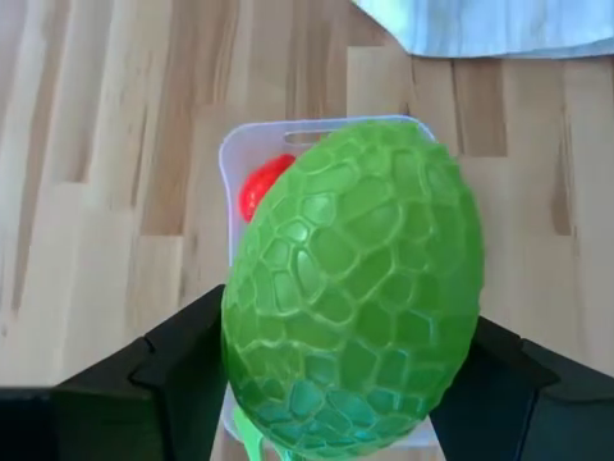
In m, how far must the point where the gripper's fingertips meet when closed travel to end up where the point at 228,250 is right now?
0.239

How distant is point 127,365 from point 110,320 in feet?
0.997

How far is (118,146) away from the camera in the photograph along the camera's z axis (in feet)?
1.178

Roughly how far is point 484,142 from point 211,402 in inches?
13.02

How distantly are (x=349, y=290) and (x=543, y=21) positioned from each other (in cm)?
38.3

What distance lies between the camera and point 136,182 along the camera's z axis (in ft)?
1.154

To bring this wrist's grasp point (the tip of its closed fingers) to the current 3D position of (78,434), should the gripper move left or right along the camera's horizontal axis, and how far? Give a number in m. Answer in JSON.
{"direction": "left", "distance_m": 0.026}

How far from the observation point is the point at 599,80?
0.357 meters

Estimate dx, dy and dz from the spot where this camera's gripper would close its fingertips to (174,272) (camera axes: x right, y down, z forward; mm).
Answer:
(-114, 14, 226)

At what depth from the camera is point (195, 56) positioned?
0.375 meters

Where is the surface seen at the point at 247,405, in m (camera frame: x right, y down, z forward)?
(-0.011, 0.033, 0.078)

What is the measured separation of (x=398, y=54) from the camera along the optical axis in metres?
0.368

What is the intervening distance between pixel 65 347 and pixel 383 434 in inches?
13.15

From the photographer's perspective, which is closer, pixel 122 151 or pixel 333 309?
pixel 333 309

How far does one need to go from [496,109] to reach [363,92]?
0.367ft

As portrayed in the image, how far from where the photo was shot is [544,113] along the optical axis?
1.157 feet

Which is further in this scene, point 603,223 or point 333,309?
point 603,223

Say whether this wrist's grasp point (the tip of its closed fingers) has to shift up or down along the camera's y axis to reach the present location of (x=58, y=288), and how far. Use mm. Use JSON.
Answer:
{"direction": "down", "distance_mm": 29}

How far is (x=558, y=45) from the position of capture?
1.140 feet

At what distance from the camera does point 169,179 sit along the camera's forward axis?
0.351m

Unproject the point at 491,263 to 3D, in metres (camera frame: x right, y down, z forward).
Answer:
(0.144, 0.026, 0.329)

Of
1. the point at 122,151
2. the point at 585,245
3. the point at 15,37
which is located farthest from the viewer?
the point at 15,37

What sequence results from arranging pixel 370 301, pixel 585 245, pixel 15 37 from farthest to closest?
pixel 15 37
pixel 585 245
pixel 370 301

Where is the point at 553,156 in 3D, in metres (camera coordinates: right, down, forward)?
(0.200, -0.060, 0.345)

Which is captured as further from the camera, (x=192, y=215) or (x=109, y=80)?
(x=109, y=80)

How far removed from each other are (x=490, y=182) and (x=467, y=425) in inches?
11.74

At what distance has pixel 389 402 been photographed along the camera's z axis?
0.070 meters
